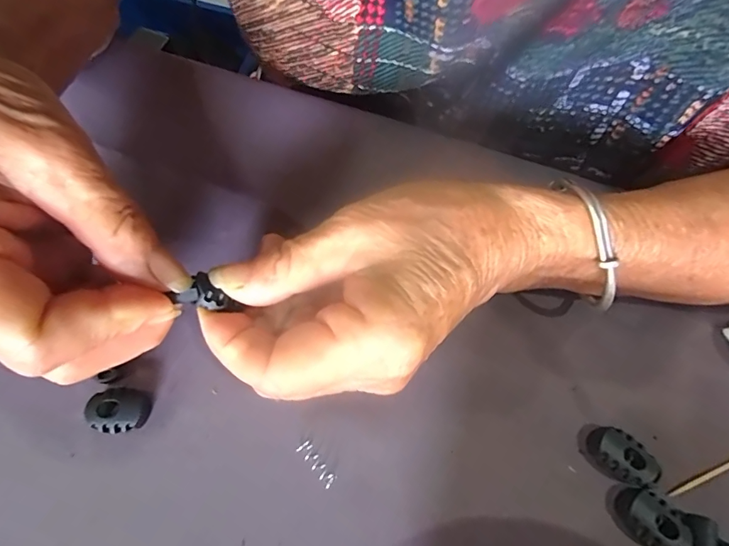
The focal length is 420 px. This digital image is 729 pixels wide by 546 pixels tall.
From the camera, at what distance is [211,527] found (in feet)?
0.491

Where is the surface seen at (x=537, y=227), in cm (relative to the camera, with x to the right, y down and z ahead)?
(6.0, -1.6, 15.7)

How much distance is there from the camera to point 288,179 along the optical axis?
0.216 meters

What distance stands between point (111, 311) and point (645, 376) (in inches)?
8.39

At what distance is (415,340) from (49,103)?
0.132 m

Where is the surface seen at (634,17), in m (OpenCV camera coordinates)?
(0.100, -0.096, 0.171)

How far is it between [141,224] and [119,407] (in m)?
0.074

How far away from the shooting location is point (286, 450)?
0.534 feet

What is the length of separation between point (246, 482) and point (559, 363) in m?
0.140

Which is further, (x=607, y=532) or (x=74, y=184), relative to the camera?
(x=607, y=532)

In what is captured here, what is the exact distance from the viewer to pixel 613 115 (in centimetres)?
21.7

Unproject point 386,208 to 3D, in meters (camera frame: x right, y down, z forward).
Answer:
(0.007, -0.022, 0.147)

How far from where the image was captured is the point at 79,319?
11.1 cm

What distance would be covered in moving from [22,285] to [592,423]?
0.210 metres

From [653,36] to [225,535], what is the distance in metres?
0.255

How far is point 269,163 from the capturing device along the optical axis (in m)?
0.221

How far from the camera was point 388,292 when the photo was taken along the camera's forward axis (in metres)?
0.131

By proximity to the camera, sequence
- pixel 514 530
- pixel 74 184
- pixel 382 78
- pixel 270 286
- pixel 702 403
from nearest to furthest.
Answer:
pixel 74 184 < pixel 270 286 < pixel 514 530 < pixel 702 403 < pixel 382 78

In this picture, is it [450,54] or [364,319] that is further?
[450,54]

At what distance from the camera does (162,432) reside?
15.9 cm

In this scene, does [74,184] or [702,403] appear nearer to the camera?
[74,184]

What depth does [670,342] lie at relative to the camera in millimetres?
203

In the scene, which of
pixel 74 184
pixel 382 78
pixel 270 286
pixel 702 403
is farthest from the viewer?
pixel 382 78
